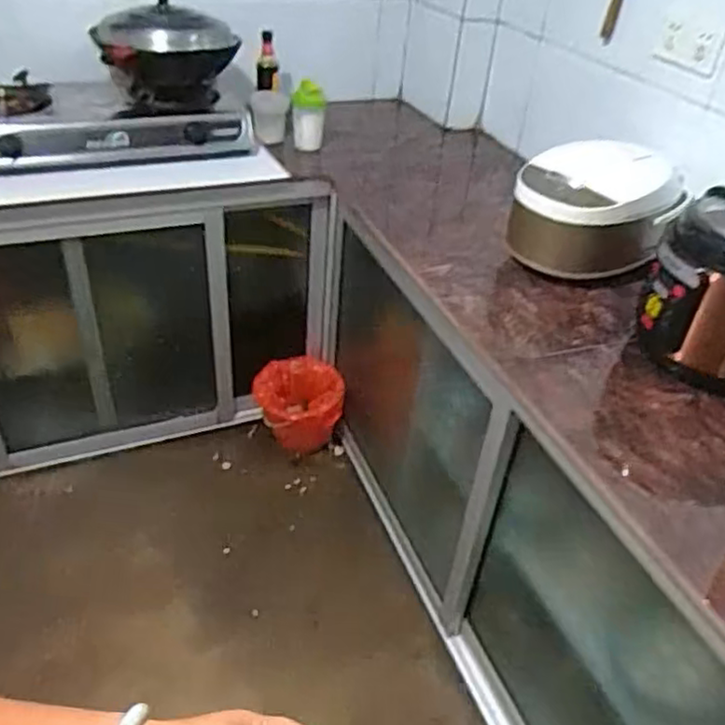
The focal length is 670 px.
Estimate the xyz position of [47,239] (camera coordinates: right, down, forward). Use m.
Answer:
(-0.729, -0.284, 1.575)

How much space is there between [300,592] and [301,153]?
1175 mm

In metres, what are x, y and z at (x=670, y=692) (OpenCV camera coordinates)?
(0.467, 0.501, 1.001)

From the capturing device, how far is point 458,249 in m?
1.503

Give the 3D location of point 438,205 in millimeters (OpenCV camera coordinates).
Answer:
(190, -393, 1715)

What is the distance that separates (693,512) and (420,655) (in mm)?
875

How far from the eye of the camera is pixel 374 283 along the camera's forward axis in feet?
5.968

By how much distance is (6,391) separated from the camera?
1790 millimetres

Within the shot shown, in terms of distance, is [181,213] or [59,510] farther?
[59,510]

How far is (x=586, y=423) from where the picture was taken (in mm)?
1029

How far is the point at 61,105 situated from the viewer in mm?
1731

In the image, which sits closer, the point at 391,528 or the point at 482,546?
the point at 482,546

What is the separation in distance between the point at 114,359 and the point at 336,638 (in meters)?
0.962

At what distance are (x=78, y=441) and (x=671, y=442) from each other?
60.29 inches

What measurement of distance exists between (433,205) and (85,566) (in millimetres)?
1311

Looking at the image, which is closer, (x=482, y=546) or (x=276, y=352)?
(x=482, y=546)

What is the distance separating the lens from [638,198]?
121.6 cm

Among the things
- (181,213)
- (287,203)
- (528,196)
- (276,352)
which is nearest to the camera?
(528,196)

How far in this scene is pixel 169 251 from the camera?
172.0 cm

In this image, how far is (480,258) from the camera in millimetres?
1475

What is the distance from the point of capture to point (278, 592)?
1.743m

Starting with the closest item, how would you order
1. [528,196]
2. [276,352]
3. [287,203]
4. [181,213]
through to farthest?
[528,196] < [181,213] < [287,203] < [276,352]

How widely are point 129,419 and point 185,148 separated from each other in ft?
2.539
